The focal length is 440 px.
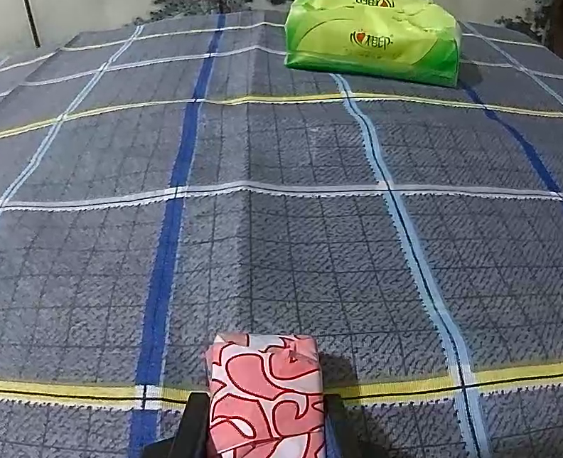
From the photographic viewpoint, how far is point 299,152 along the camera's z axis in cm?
23.4

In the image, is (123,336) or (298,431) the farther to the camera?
(123,336)

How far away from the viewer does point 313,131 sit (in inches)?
9.91

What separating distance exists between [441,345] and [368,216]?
7.2 centimetres

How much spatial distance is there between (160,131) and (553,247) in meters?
0.229

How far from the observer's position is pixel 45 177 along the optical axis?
9.14 inches

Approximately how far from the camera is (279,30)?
16.81 inches

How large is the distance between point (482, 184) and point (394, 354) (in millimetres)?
122

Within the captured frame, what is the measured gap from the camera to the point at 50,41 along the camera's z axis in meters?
0.959

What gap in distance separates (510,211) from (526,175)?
44 mm

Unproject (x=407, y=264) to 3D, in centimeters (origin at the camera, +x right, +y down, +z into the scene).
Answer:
(5.0, 1.3, 17.0)

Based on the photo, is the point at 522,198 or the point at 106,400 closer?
the point at 106,400

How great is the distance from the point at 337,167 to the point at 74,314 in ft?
0.471

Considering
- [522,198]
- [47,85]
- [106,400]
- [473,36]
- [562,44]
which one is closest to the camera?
[106,400]

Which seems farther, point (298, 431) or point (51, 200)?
point (51, 200)

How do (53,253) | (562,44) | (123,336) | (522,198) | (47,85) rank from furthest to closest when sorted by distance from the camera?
1. (562,44)
2. (47,85)
3. (522,198)
4. (53,253)
5. (123,336)

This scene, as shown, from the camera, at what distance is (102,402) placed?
0.126 m

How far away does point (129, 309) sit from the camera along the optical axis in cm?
15.6

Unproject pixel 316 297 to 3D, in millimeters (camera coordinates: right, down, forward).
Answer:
(13, 25, 158)

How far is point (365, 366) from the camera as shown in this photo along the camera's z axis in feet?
0.443

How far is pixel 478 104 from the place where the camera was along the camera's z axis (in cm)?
29.2

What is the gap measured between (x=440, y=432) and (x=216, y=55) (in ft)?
1.158

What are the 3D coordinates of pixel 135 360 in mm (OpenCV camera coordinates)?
(-50, 44, 138)
